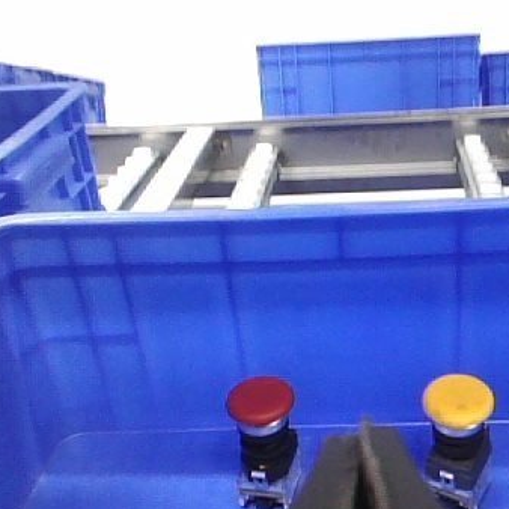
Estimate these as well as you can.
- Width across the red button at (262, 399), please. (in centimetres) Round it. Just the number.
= 4
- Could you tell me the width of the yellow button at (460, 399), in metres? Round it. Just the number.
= 0.04
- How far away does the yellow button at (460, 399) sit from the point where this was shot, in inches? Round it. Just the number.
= 16
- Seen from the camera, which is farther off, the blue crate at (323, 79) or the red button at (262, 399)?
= blue crate
